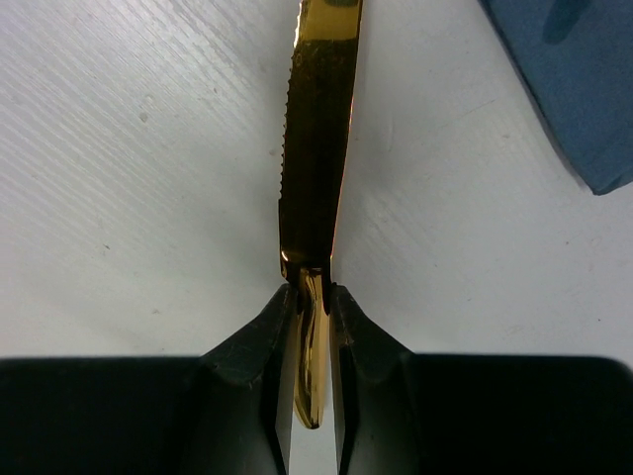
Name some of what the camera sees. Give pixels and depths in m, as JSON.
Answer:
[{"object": "knife", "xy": [316, 148], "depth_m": 0.111}]

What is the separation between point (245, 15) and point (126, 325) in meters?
0.131

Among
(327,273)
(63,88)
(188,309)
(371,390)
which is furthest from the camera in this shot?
(188,309)

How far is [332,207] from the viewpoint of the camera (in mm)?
122

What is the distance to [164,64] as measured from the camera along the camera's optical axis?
10.4 cm

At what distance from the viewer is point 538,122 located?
11.3cm

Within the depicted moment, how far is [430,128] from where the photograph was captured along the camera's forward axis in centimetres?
11.4

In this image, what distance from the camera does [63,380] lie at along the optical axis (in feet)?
0.106

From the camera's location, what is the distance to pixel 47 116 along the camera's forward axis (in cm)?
11.2

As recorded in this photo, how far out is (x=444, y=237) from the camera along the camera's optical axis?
13.8cm

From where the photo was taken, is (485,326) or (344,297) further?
(485,326)

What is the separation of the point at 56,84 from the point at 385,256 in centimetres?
11.5

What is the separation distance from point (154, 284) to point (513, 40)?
14.2 cm

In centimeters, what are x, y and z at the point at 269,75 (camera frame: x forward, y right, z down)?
(10.5, -1.2, -4.3)

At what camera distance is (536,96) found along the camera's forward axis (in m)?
0.107

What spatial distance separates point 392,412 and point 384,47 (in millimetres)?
92

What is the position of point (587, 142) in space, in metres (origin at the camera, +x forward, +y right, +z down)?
(0.114, 0.082, -0.028)

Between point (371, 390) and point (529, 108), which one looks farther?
point (529, 108)
